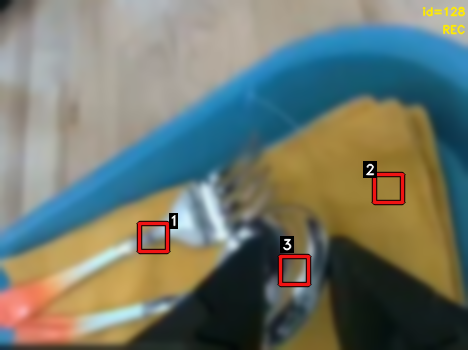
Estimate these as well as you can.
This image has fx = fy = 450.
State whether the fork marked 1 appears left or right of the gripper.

I'd say left.

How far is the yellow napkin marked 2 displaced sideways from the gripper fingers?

About 26 millimetres to the right, I think.

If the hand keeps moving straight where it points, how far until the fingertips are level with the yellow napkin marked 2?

Something like 14 millimetres.

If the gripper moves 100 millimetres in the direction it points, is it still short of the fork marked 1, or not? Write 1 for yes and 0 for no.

0

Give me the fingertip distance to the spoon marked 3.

The spoon marked 3 is 8 millimetres away.

